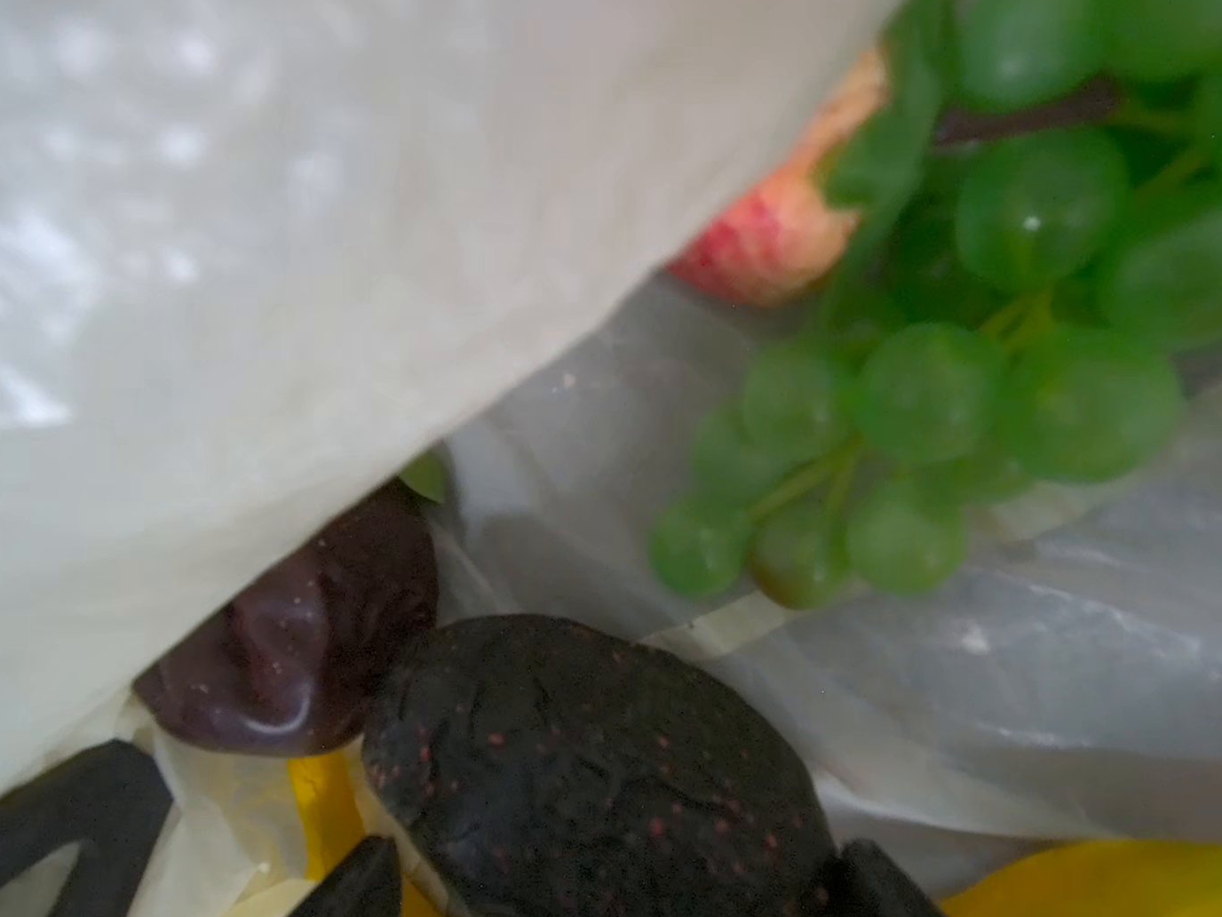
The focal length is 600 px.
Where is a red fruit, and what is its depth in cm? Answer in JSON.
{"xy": [771, 247], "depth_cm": 7.8}
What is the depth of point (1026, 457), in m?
0.081
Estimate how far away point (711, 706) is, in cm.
10.0
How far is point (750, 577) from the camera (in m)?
0.120
